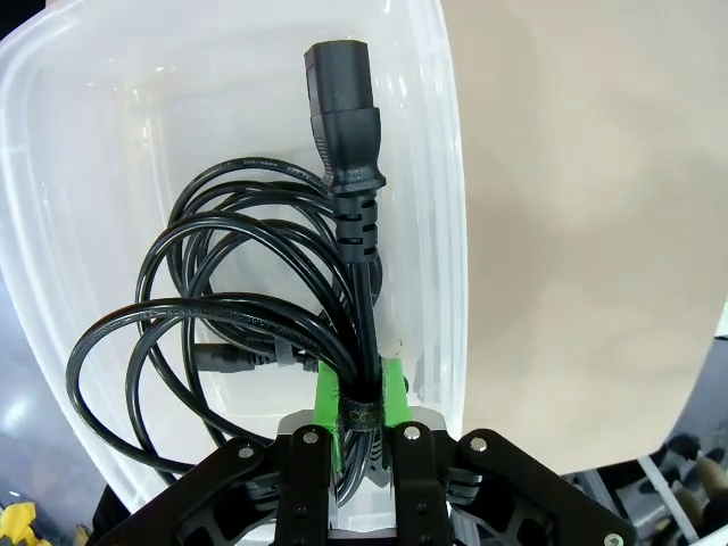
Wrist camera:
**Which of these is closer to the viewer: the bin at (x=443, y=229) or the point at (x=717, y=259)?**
the bin at (x=443, y=229)

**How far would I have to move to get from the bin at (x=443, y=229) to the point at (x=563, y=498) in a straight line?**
0.106 metres

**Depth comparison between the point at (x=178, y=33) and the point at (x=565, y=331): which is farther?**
the point at (x=565, y=331)

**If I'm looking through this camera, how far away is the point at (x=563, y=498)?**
0.079 metres

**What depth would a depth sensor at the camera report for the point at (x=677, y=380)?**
0.333 metres

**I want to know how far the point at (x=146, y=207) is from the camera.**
0.245 metres

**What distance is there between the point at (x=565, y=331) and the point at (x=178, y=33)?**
0.340 metres

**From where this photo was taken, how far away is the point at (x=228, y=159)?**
0.240 metres

